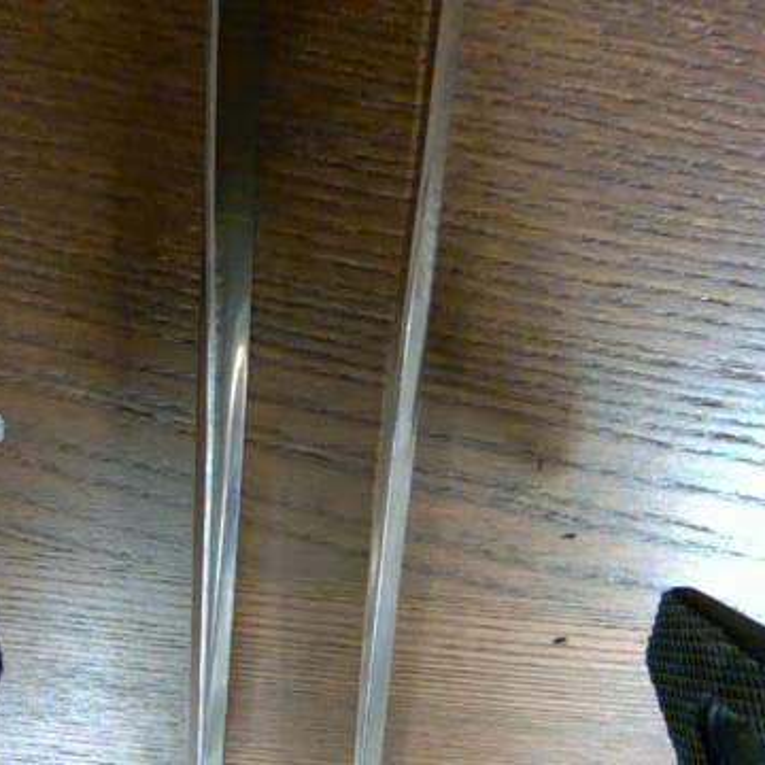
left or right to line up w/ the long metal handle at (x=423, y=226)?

right

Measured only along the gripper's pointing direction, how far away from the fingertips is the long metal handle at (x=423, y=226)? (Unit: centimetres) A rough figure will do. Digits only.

2

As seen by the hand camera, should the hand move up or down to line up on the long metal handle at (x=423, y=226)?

up

